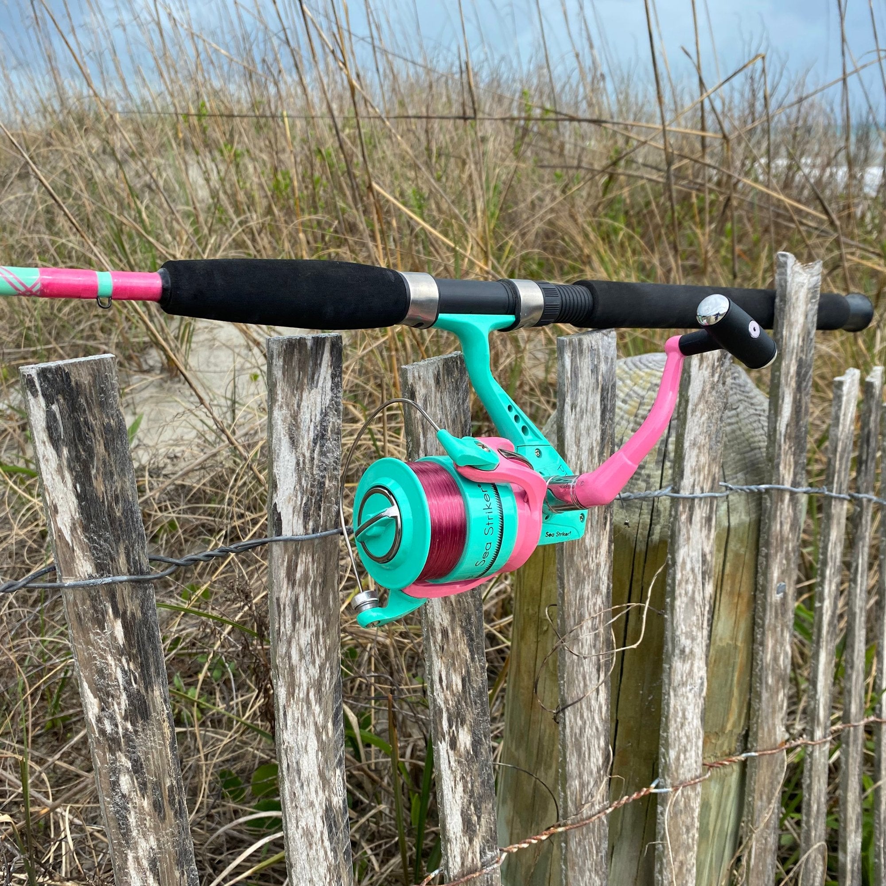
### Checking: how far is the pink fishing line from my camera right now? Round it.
21 inches

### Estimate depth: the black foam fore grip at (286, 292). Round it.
20 inches

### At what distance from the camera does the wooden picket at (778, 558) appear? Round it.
30 inches

